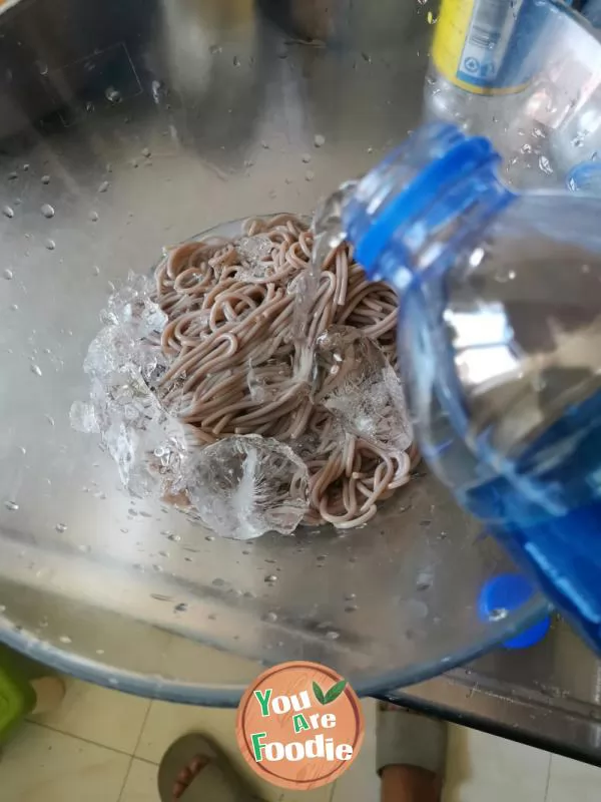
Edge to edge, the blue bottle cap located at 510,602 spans 3.5cm.
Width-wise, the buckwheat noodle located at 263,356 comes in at 13.5cm.
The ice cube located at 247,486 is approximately 6.5cm in width.
